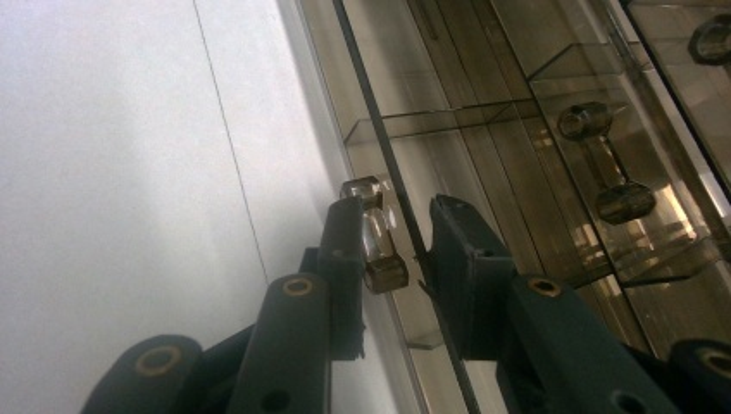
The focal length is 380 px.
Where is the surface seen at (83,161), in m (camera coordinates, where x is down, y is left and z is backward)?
(-0.013, 0.079, -0.104)

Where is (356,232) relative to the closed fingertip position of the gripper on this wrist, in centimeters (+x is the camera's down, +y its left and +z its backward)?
(-0.1, 1.1, 3.1)

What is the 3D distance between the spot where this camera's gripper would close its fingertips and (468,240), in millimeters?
35

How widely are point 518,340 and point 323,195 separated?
3.01 inches

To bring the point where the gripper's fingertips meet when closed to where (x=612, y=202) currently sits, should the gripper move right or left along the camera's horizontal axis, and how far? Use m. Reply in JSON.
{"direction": "right", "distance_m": 0.057}

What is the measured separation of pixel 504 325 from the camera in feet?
0.246

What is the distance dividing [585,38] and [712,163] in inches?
1.79

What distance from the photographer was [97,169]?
105 mm

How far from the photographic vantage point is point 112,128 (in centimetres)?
11.0

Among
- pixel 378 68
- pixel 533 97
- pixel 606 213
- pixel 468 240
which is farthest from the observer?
pixel 378 68

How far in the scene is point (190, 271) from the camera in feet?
0.348

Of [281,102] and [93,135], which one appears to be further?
[281,102]

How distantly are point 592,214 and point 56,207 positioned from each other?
5.94 inches

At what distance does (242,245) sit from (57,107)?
2.55 inches

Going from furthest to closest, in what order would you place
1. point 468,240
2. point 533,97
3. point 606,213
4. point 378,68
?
point 378,68 > point 533,97 > point 606,213 > point 468,240

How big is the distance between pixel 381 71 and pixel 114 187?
10.3 centimetres

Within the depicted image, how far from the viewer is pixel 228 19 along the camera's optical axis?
5.25 inches

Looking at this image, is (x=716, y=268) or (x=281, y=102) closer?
(x=716, y=268)

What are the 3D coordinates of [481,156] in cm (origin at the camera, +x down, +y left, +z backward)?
(-2.0, -4.7, -15.2)

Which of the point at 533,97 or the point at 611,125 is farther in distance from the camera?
the point at 533,97

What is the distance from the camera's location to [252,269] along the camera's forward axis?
4.42 inches

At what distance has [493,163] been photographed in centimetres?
15.1

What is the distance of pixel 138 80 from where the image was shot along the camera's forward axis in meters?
0.116

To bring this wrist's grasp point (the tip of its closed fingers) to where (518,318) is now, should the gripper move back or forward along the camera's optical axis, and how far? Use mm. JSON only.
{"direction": "back", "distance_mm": 46}

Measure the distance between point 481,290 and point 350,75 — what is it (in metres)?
0.097

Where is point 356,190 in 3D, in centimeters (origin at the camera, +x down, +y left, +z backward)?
(-0.4, 0.2, -10.4)

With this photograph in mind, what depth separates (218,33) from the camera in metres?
0.131
